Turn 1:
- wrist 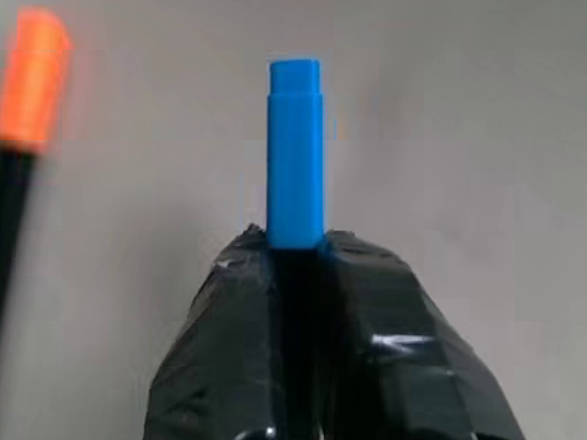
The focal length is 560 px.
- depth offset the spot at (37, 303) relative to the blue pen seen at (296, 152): 3.5 centimetres
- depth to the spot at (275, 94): 9.0 centimetres
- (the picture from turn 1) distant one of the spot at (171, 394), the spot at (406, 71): The spot at (406, 71)
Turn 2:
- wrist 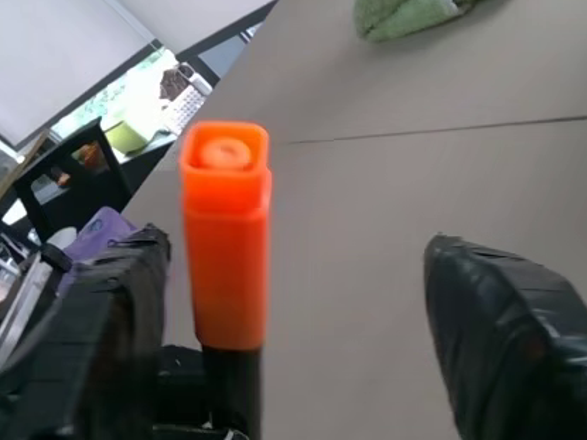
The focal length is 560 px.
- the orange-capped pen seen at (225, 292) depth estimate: 9.0 centimetres
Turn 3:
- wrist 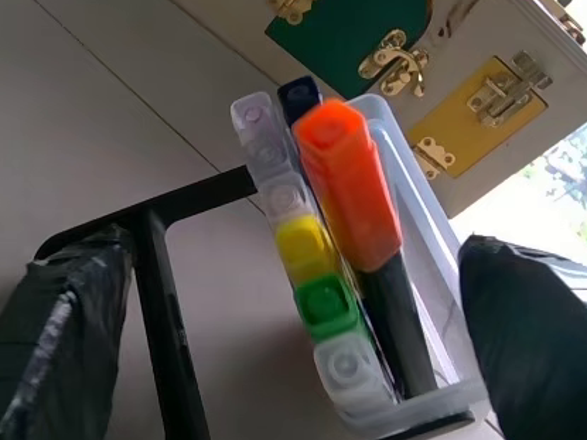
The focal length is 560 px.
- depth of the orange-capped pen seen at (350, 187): 10.2 centimetres
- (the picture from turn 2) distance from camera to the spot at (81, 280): 8.2 centimetres
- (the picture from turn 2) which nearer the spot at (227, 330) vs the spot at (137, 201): The spot at (227, 330)
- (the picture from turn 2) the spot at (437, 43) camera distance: 41.9 centimetres
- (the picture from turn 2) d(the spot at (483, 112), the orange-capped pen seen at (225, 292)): 28.5 centimetres
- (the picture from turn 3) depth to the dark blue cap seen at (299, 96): 12.3 centimetres
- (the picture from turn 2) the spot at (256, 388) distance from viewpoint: 10.5 centimetres
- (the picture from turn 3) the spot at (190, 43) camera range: 30.0 centimetres
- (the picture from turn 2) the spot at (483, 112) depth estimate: 33.7 centimetres
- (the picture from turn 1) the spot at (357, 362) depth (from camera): 6.5 centimetres
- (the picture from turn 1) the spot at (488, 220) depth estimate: 11.5 centimetres
